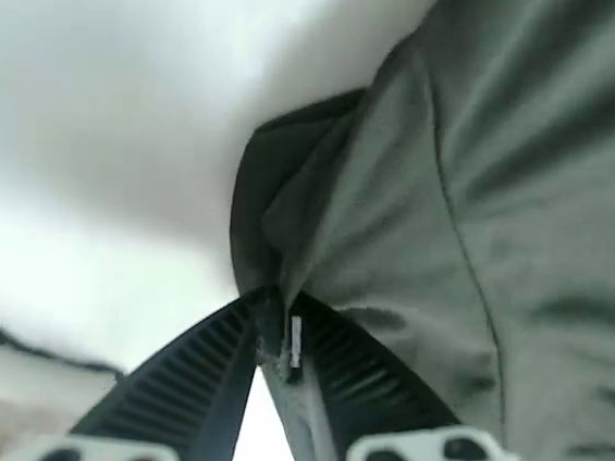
depth of point (414, 170)
=> 11.8 centimetres
how much deeper in the frame is point (508, 357) than point (419, 66)
=> 3.4 centimetres
Find the real distance, not the image one, between point (392, 266) and point (419, 66).
=> 5.0 centimetres
